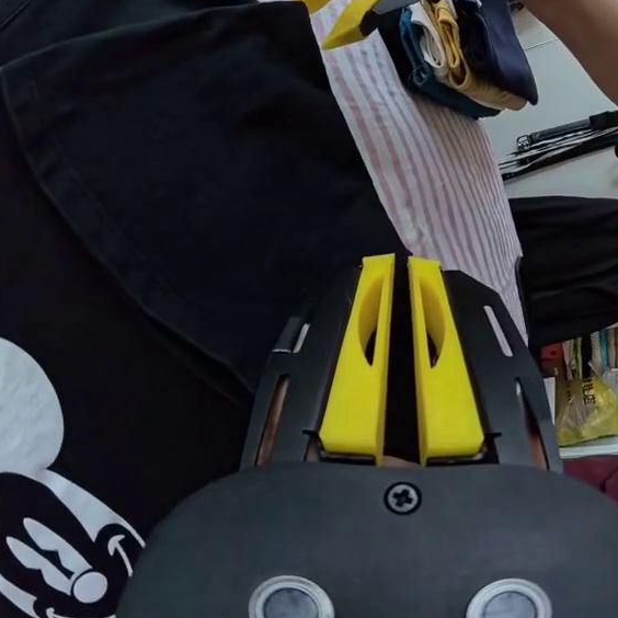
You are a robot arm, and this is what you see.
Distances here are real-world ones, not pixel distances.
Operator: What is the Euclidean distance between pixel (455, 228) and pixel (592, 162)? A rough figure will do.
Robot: Roughly 101 cm in a straight line.
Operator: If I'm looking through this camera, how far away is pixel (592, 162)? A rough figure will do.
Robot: Roughly 70 cm from the viewpoint.
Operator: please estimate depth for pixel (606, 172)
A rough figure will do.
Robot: That's 68 cm.
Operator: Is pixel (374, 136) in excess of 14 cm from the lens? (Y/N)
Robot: Y.
